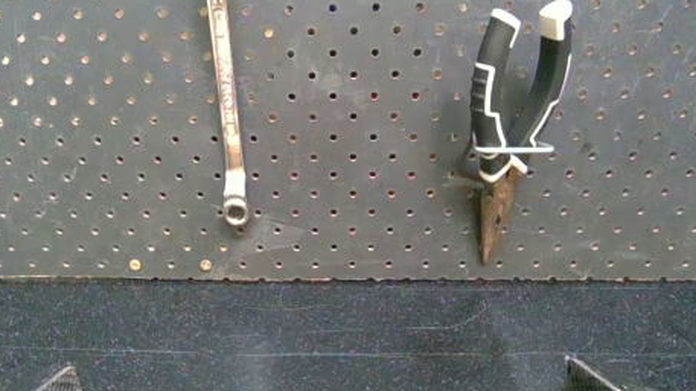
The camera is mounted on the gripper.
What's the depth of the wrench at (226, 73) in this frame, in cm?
30

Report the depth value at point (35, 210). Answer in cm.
33

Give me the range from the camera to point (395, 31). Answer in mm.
305

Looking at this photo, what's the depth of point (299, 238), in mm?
348

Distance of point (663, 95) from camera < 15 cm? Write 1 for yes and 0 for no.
0

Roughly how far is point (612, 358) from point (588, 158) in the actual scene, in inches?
5

